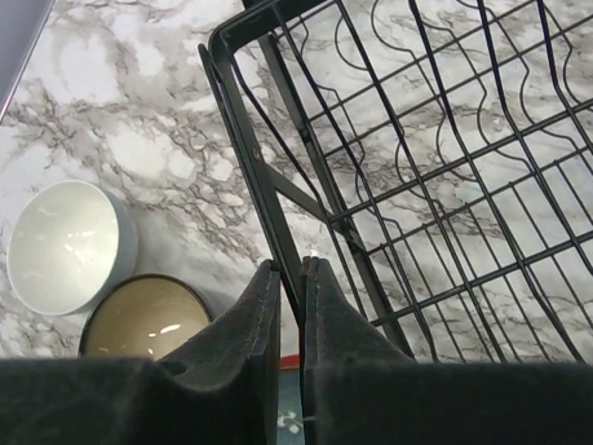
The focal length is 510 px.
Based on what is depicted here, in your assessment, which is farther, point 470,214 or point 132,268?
point 132,268

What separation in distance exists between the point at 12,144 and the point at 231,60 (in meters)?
0.47

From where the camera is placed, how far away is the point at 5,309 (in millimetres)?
533

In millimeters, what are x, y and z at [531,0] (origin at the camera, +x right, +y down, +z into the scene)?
(194, -183, 401)

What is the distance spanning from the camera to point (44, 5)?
629 mm

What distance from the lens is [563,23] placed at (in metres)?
0.40

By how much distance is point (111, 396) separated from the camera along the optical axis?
36 mm

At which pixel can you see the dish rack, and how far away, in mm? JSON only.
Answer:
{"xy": [242, 139], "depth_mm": 189}

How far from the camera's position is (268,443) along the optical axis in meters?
0.10

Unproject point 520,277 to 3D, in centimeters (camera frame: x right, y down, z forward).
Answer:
(16.9, 4.1, 37.5)

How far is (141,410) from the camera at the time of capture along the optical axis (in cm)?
3.9

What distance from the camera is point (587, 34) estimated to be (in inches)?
15.25

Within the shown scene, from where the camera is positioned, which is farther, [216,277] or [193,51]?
[193,51]

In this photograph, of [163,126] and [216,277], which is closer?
[216,277]

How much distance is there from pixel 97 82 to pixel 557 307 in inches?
19.43

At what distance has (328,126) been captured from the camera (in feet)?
1.47

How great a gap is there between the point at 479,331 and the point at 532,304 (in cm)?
4.4

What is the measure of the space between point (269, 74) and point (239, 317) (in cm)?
41.0
